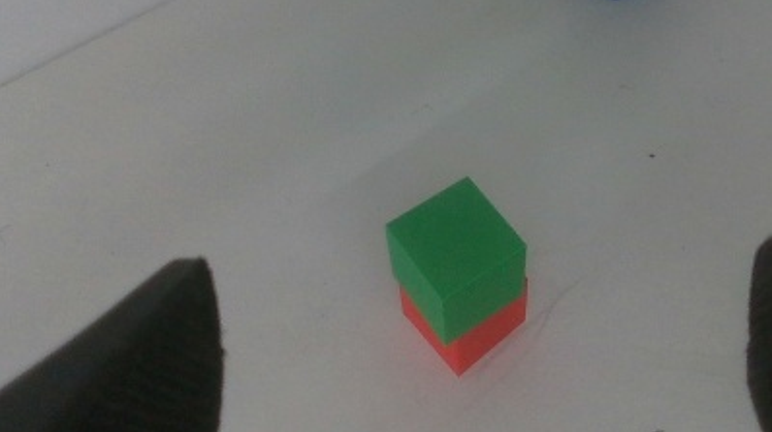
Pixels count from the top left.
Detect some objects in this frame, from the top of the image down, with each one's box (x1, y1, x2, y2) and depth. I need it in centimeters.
- green cube: [386, 178, 526, 345], 41.4 cm
- red cube: [400, 281, 528, 376], 46.3 cm

